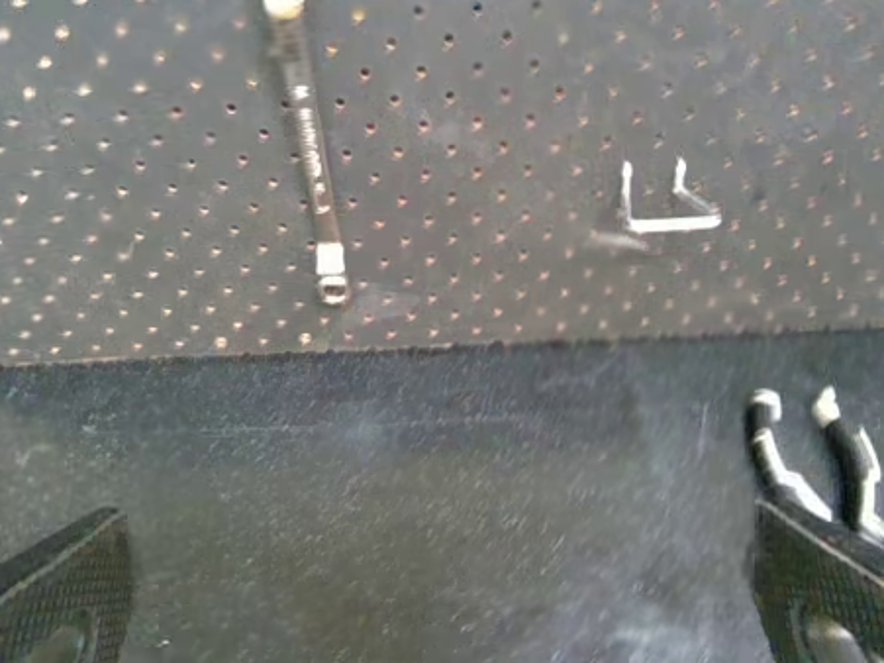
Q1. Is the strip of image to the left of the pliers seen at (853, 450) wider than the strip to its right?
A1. yes

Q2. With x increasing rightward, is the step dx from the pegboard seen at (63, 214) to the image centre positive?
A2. yes

